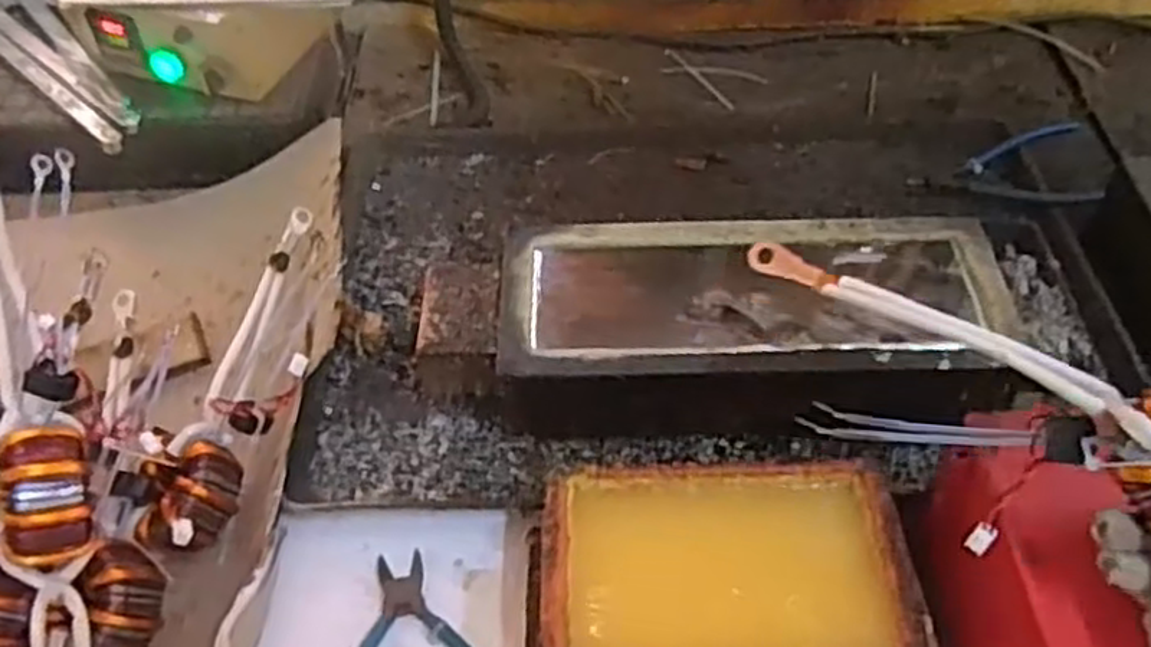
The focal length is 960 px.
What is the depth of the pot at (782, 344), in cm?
68.1
